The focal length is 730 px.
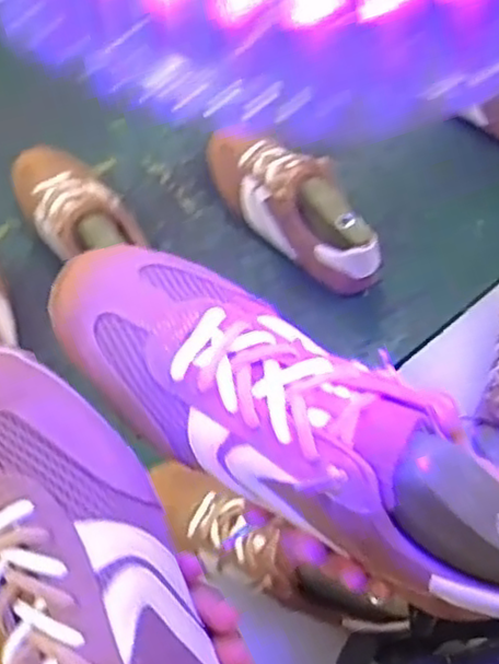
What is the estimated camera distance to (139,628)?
0.284 m

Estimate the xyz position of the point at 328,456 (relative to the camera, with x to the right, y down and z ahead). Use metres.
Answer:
(0.032, 0.050, 0.288)

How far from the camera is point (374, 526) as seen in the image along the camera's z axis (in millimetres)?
294

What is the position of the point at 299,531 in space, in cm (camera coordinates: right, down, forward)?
(2.3, 9.4, 33.7)

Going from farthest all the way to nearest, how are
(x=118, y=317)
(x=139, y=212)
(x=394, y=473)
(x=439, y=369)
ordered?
1. (x=139, y=212)
2. (x=439, y=369)
3. (x=118, y=317)
4. (x=394, y=473)

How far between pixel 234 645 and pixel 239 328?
143mm

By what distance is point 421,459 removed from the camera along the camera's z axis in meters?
0.288

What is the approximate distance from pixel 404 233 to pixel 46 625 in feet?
2.160

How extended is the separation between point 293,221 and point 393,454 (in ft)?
1.752

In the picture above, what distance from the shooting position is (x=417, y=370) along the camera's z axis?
795 mm

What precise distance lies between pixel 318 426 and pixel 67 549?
110mm

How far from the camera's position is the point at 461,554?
1.007 ft

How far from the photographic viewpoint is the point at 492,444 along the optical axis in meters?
0.637

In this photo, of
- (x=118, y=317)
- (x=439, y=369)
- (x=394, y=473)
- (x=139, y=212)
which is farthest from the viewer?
(x=139, y=212)

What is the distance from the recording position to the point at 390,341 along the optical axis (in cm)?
77.0

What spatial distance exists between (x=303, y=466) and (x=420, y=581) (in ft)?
0.269

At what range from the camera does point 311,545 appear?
13.21 inches

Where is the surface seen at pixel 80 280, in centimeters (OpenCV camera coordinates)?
(-7.6, -2.3, 33.4)

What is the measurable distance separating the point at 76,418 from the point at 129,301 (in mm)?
58

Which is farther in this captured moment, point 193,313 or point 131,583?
point 193,313

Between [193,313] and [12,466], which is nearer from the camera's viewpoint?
[12,466]

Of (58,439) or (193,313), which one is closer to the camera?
(58,439)

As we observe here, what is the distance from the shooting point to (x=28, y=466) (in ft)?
0.963
